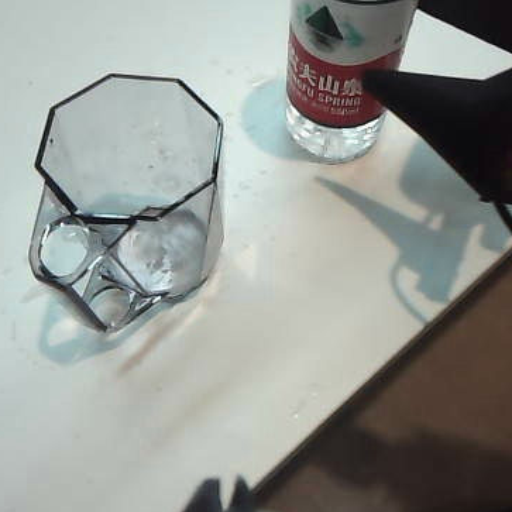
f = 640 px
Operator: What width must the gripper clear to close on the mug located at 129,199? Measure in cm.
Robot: Probably around 7.9cm.
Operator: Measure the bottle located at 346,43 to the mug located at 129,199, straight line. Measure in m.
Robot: It's about 0.155m.
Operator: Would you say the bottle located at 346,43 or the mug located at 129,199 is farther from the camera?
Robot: Looks like the mug.
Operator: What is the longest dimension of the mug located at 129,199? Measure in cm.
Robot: It comes to about 13.2cm.
